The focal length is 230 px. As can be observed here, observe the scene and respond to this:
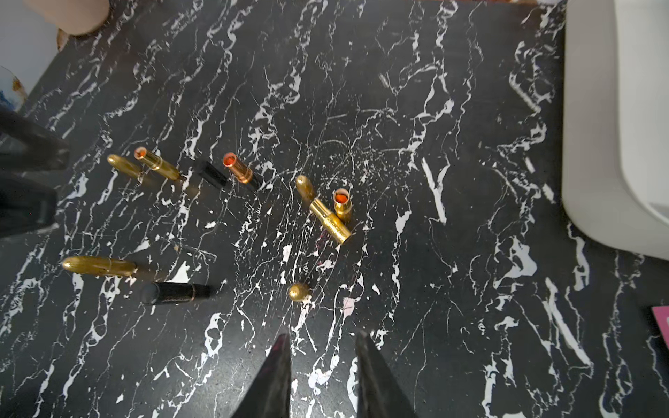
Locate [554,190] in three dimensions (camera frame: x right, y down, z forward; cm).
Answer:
(25.7, -2.1, 26.1)

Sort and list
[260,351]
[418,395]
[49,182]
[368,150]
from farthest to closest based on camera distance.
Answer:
1. [49,182]
2. [368,150]
3. [260,351]
4. [418,395]

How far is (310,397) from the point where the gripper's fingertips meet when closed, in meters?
0.19

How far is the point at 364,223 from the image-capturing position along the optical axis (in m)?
0.28

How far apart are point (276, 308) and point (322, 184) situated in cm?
15.1

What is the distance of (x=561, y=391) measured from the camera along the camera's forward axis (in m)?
0.21

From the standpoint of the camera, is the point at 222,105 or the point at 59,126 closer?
the point at 222,105

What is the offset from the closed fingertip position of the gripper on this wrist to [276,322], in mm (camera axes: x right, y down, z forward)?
(-54, 66, 169)

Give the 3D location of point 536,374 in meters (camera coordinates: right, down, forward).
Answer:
(0.197, 0.142, 0.217)

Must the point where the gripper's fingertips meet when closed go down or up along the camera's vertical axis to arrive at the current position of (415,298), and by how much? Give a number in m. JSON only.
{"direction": "down", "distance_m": 0.037}

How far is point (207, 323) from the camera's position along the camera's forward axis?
0.901ft

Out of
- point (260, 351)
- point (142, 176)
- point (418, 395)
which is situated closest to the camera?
point (418, 395)

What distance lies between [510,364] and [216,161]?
409 mm

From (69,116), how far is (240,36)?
329 mm

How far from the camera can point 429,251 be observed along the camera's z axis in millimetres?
262

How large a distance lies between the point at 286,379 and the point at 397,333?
197 millimetres

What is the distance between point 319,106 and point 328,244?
7.44 inches

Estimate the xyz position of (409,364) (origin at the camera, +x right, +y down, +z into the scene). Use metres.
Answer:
(0.085, 0.143, 0.234)

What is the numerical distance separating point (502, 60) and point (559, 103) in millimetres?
88

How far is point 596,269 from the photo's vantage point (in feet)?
0.77

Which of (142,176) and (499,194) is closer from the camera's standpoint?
(499,194)

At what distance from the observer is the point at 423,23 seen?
357 millimetres

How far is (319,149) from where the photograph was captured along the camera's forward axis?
1.054 ft

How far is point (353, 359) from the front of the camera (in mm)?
242

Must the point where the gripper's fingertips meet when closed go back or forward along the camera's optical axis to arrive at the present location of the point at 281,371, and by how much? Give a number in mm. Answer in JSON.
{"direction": "back", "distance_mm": 22}

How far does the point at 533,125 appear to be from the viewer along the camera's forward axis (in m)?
0.29
